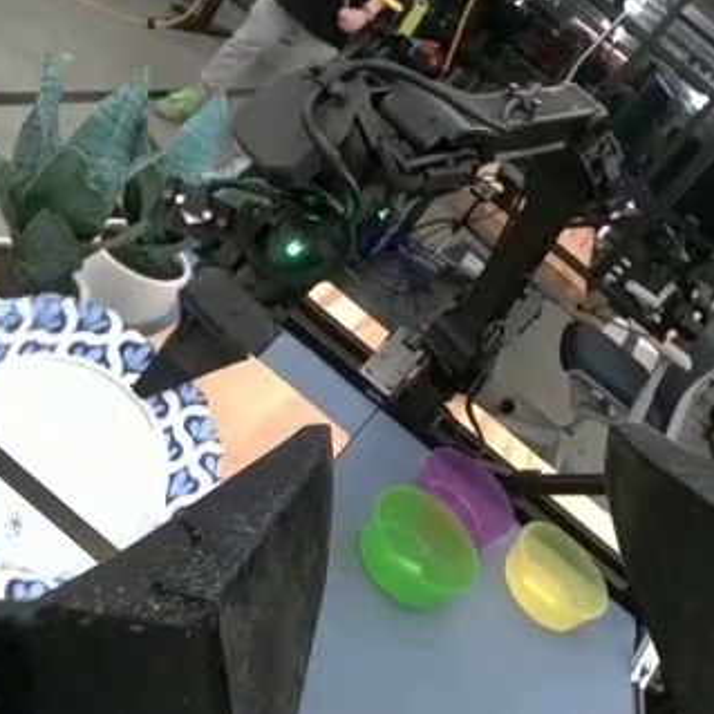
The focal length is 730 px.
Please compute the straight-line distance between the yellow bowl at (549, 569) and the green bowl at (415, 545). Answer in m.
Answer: 0.195 meters
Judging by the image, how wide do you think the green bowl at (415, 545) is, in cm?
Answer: 10.9 centimeters
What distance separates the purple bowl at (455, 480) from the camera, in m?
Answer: 0.822 meters
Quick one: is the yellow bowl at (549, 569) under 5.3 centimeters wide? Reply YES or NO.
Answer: NO
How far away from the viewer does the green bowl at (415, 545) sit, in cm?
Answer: 68.8 centimeters
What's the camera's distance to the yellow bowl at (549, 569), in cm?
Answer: 79.7 centimeters
